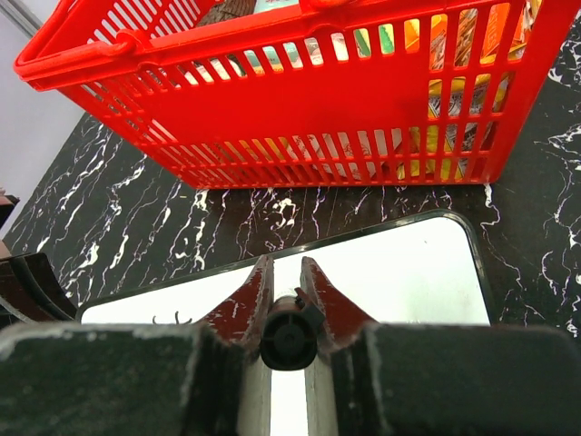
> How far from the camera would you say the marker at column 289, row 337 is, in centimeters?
About 8.5 centimetres.
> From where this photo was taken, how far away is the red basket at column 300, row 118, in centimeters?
About 31.1 centimetres.
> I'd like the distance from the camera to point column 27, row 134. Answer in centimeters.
About 67.7 centimetres.
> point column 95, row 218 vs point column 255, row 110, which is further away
Point column 95, row 218.
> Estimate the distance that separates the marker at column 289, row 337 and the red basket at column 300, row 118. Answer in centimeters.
About 25.5 centimetres.
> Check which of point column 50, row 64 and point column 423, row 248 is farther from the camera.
Point column 50, row 64.
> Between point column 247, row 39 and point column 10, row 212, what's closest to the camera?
Point column 247, row 39.
